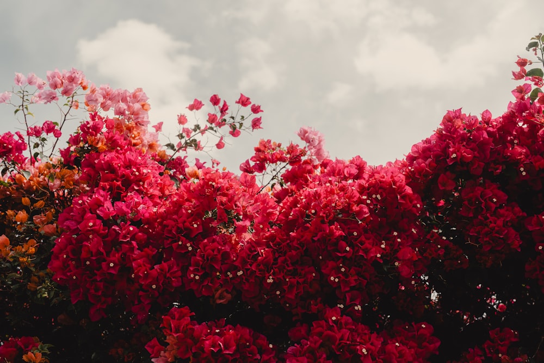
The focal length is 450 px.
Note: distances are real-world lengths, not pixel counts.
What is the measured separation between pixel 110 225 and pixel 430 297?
2319mm

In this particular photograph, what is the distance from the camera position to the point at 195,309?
3010mm

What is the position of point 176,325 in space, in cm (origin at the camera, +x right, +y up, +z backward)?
(-54, -81, -252)

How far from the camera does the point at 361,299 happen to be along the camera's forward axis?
2.82 metres

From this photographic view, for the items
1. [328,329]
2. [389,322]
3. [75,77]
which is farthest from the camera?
[75,77]

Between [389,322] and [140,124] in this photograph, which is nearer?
[389,322]

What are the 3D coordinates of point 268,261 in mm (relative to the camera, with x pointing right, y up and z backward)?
(-22, -496, -2766)

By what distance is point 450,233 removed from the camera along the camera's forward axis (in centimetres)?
306

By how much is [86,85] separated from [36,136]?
67 centimetres

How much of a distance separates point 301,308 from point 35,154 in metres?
2.81

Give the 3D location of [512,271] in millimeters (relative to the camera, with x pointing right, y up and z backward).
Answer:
(1609, -605, -2984)

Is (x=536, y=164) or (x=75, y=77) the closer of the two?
(x=536, y=164)

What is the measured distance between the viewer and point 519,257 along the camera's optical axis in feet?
9.75

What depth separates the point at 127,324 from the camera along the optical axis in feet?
10.6

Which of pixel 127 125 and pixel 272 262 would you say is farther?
pixel 127 125

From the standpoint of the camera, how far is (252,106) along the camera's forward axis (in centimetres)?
430

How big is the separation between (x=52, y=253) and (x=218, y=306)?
1.37 metres

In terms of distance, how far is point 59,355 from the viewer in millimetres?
3389

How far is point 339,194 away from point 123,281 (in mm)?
1483

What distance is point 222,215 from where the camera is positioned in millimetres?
2785

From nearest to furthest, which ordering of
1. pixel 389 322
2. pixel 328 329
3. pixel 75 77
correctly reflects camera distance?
1. pixel 328 329
2. pixel 389 322
3. pixel 75 77

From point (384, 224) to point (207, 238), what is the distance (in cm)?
115

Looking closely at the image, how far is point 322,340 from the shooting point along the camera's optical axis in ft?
8.27
